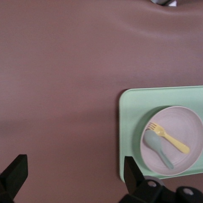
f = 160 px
Q1. How far is the plate near (191,127) from my fingertips?
A1. 42.4 cm.

